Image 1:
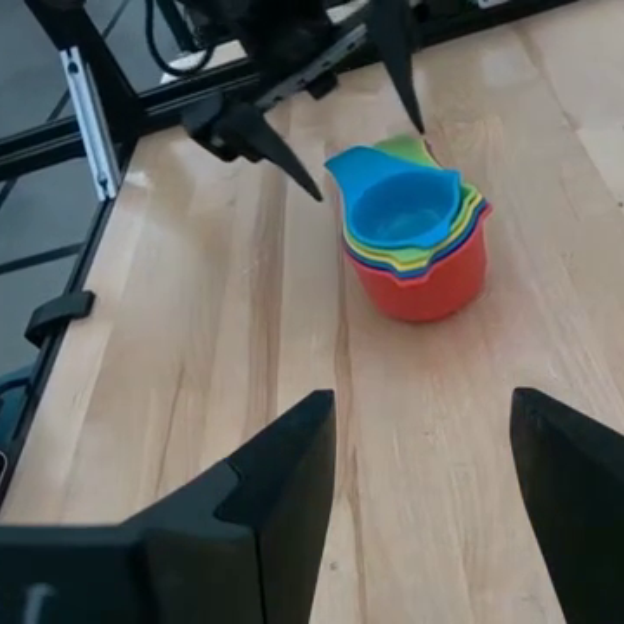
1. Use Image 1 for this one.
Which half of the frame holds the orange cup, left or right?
right
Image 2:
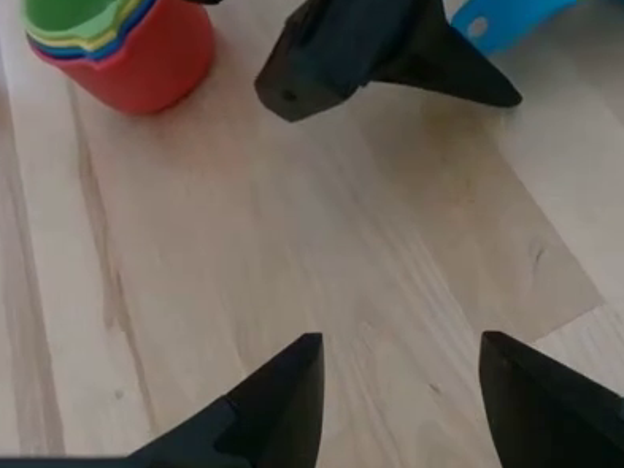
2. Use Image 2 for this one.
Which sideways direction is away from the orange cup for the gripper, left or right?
right
